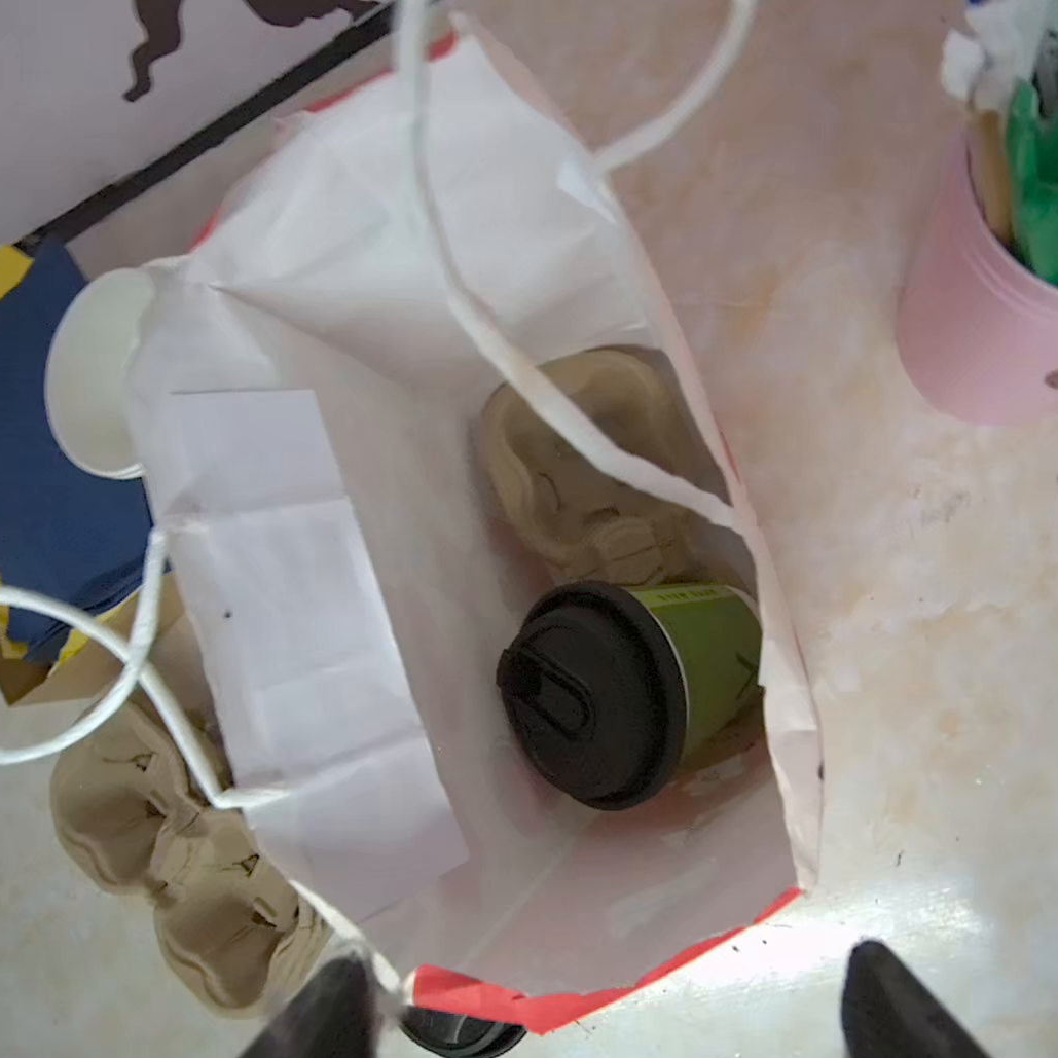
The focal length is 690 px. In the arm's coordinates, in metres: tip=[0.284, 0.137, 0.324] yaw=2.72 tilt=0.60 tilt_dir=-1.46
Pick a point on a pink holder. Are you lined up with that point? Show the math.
Pink holder: at (1036, 323)
Going straight down, the gripper lands at: (786, 693)
Offset right in the picture: about 0.096 m
Offset up in the picture: about 0.137 m
Picture right, in the arm's axes = (cos(yaw), sin(yaw)) = (cos(2.72), sin(2.72)) = (-0.912, 0.409)
Picture up, in the arm's axes = (-sin(yaw), cos(yaw)) = (-0.409, -0.912)
Move = offset right * picture right + offset up * picture up = 0.096 * (-0.912, 0.409) + 0.137 * (-0.409, -0.912) = (-0.144, -0.086) m
New position = tip + move = (0.284, 0.137) + (-0.144, -0.086) = (0.140, 0.051) m
Length of the move = sqrt((-0.144)^2 + (-0.086)^2) = 0.168 m
Lined up (within 0.02 m)? 0.168 >= 0.02, so no
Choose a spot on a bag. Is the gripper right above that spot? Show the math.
Bag: at (318, 589)
Going straight down, the gripper lands at: (786, 693)
Offset right in the picture: about -0.123 m
Offset up in the picture: about 0.051 m
Picture right, in the arm's axes = (cos(yaw), sin(yaw)) = (cos(2.72), sin(2.72)) = (-0.912, 0.409)
Picture up, in the arm's axes = (-sin(yaw), cos(yaw)) = (-0.409, -0.912)
Move = offset right * picture right + offset up * picture up = -0.123 * (-0.912, 0.409) + 0.051 * (-0.409, -0.912) = (0.091, -0.097) m
New position = tip + move = (0.284, 0.137) + (0.091, -0.097) = (0.375, 0.040) m
Length of the move = sqrt(0.091^2 + (-0.097)^2) = 0.133 m
Lined up (within 0.02 m)? 0.133 >= 0.02, so no
